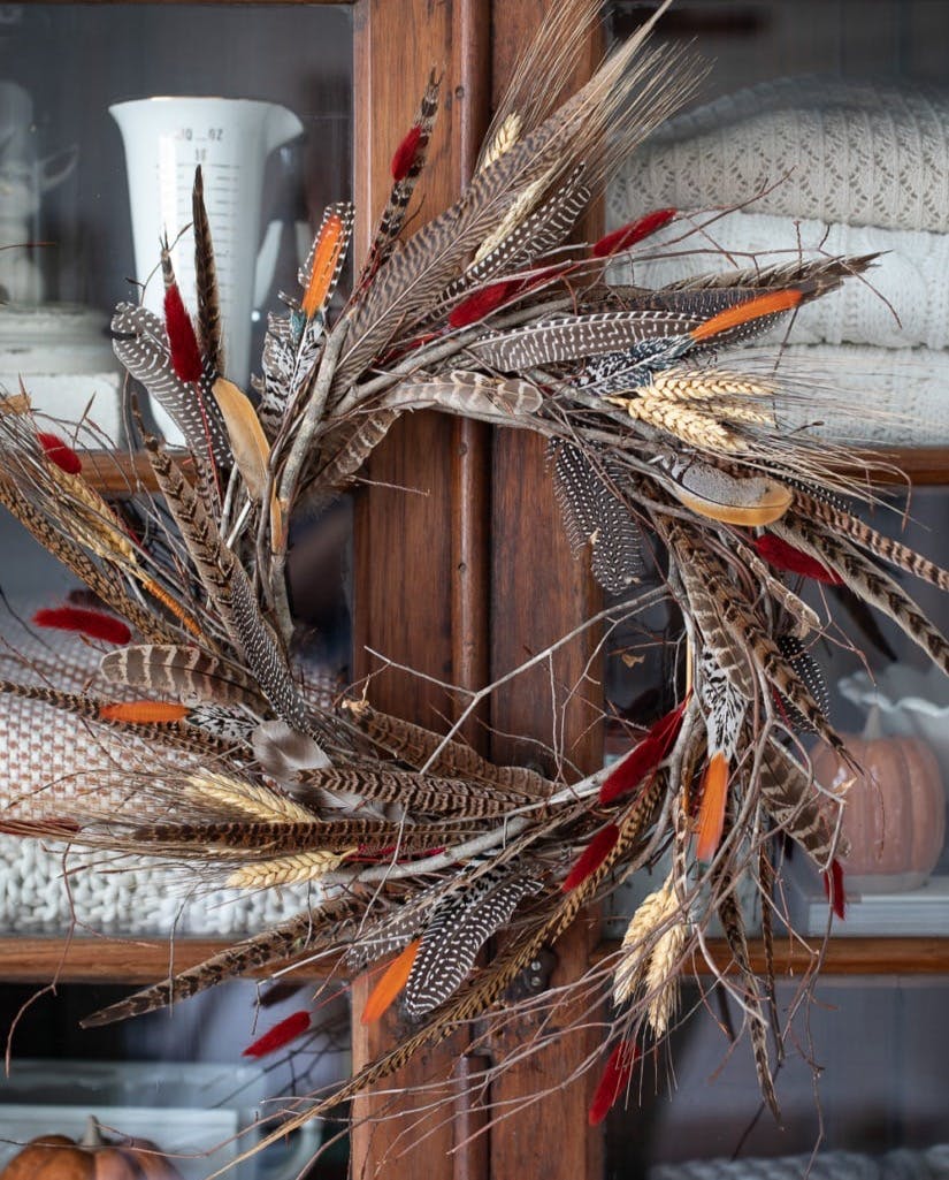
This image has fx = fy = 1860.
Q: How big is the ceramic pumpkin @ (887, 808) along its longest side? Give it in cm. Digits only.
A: 11.9
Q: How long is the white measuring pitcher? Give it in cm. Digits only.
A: 22.4
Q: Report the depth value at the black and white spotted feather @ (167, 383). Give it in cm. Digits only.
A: 114.9
